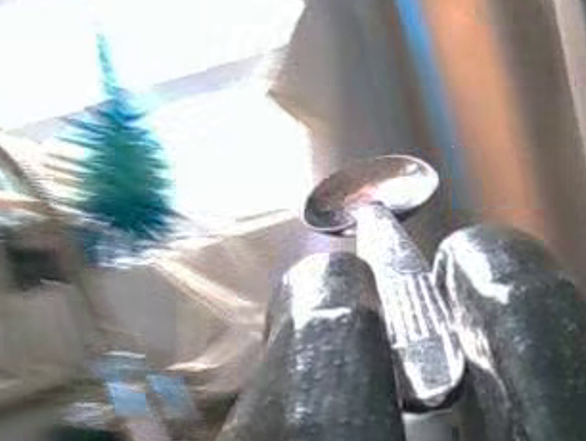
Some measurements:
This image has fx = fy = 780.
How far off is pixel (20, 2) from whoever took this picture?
Around 26.8 inches.
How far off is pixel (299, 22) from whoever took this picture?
Around 18.4 inches.
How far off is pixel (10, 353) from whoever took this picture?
Around 23.4 inches.
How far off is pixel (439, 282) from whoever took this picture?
Around 3.7 inches.
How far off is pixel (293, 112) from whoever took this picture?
Around 18.9 inches.
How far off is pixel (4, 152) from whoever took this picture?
Around 20.2 inches.
